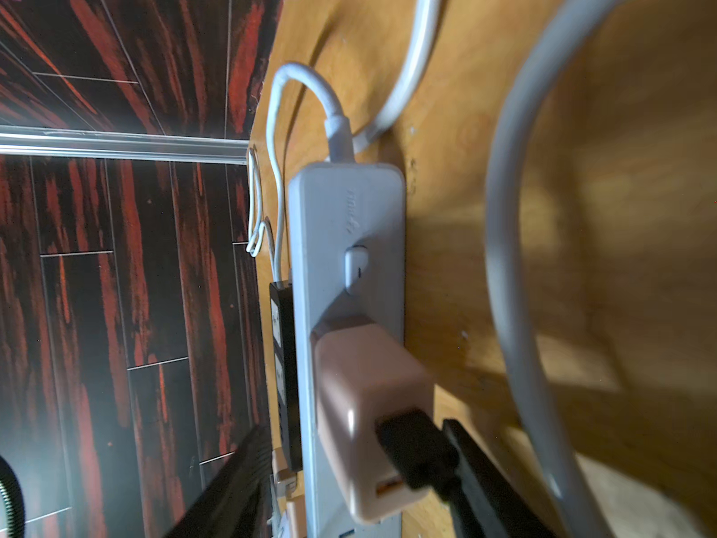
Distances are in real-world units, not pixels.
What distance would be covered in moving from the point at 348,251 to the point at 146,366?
703 mm

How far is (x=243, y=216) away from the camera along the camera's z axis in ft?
2.274

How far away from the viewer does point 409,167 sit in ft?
0.374

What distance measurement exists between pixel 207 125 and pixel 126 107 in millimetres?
128

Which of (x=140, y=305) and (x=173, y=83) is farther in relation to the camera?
(x=140, y=305)

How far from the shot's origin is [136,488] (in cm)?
61.5

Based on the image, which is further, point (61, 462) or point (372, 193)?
point (61, 462)

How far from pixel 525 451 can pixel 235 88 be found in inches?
21.10

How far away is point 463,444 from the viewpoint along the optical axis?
8.3 centimetres

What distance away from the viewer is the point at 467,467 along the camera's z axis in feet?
0.254

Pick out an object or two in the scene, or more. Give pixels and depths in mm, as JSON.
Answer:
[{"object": "pink charger", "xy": [367, 396], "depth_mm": 75}]

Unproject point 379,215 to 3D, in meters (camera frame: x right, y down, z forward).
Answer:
(0.008, -0.018, 0.109)

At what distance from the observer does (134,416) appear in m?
0.609

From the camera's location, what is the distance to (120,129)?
54.4 cm

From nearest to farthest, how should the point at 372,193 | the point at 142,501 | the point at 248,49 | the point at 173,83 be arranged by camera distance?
the point at 372,193 < the point at 248,49 < the point at 173,83 < the point at 142,501

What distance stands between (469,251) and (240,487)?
8.8cm

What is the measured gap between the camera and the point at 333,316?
0.109 meters

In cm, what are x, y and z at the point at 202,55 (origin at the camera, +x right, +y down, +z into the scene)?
(-19.8, -25.3, 37.2)
